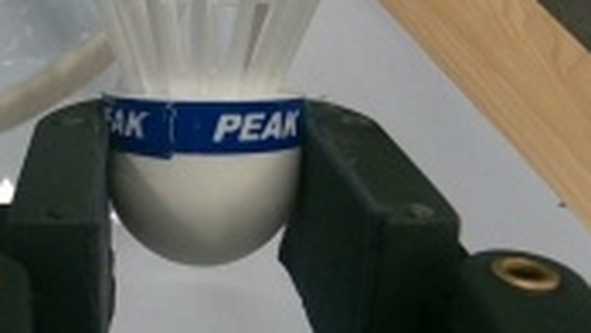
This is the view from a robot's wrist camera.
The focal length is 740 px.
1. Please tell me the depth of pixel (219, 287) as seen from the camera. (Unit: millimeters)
321 mm.
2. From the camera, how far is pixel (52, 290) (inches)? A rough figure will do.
3 in.
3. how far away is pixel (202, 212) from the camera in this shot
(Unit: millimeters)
95 mm.
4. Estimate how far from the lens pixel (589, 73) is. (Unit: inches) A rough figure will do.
18 in.
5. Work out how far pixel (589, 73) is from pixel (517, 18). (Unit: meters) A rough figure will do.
0.05 m.
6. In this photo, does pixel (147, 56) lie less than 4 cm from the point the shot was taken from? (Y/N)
N.
